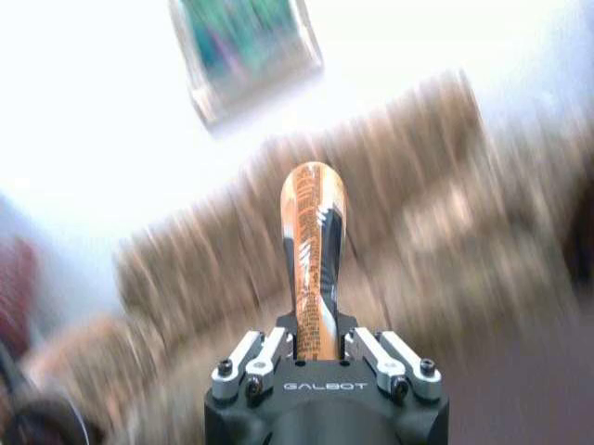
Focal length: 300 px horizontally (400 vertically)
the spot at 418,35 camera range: 1.38 meters
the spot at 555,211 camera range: 0.65 meters
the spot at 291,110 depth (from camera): 1.43 meters
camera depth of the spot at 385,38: 1.38 meters
